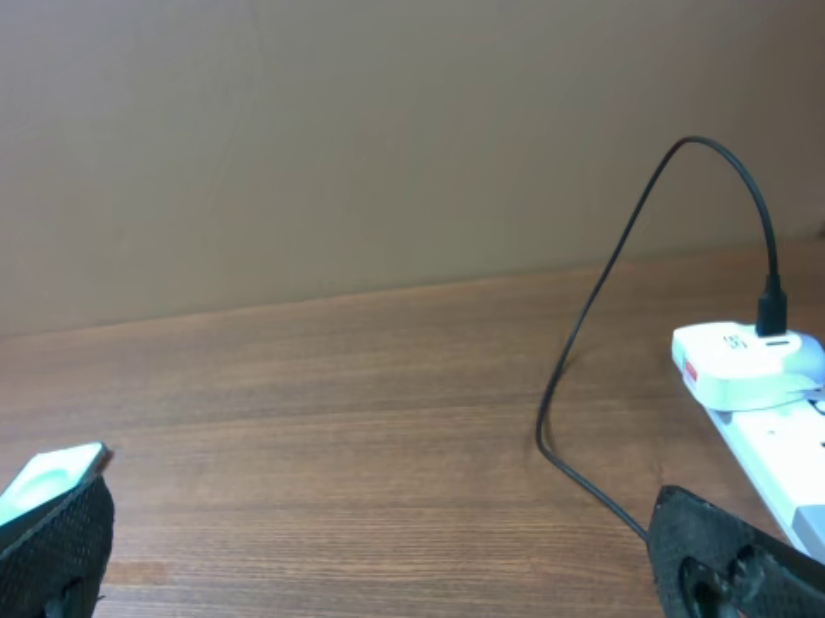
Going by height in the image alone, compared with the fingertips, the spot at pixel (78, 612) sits lower.
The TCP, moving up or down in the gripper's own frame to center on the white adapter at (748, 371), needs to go 9.0 cm down.
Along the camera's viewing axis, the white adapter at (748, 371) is 31.0 cm out.
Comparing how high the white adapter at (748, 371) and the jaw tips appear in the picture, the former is higher.
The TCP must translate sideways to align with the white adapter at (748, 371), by 20.5 cm to the right.
